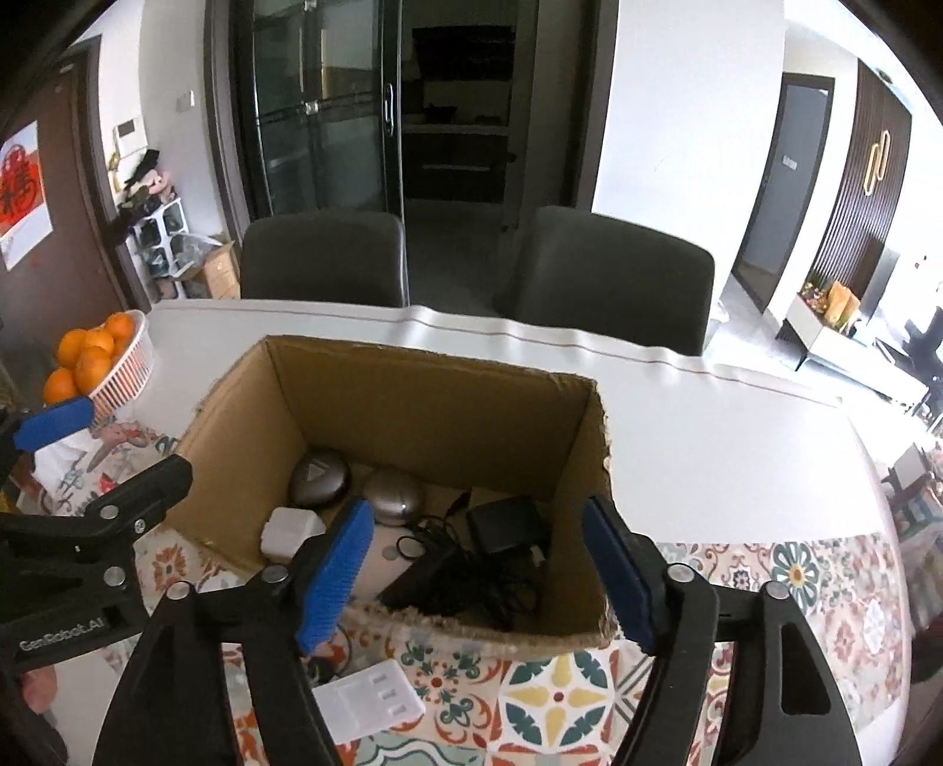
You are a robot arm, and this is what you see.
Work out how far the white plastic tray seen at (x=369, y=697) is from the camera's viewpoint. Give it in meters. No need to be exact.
Around 0.18 m.
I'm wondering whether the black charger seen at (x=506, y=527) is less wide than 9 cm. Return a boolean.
true
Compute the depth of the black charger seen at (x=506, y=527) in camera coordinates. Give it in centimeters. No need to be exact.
It's about 26 cm away.
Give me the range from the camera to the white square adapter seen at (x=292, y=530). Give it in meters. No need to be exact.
0.24 m, roughly.
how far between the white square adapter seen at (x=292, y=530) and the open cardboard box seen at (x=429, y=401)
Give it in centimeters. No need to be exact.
roughly 15 cm
